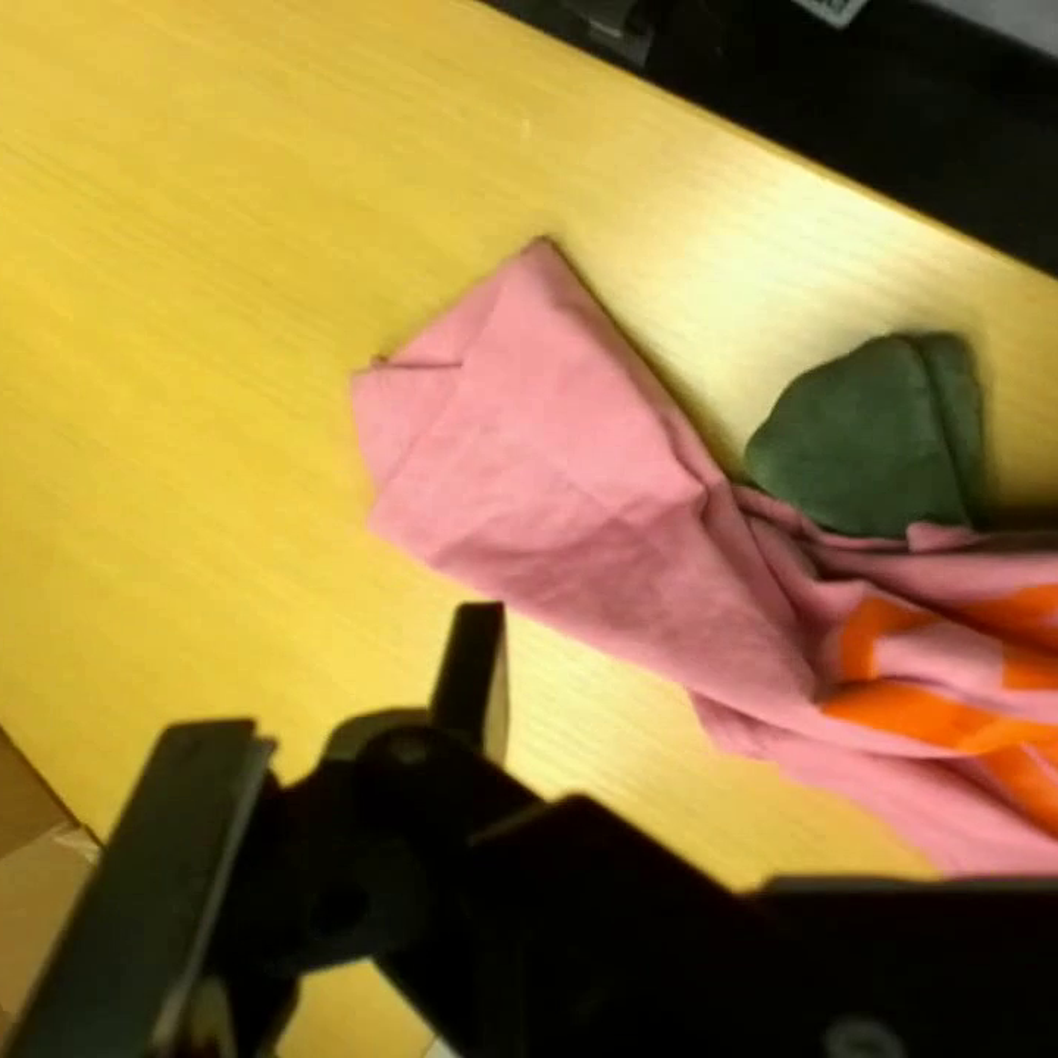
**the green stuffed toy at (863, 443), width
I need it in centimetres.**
8 cm.

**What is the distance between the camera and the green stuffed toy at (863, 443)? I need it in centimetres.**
36 cm.

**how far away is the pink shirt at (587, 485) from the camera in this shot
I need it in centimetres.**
40 cm.

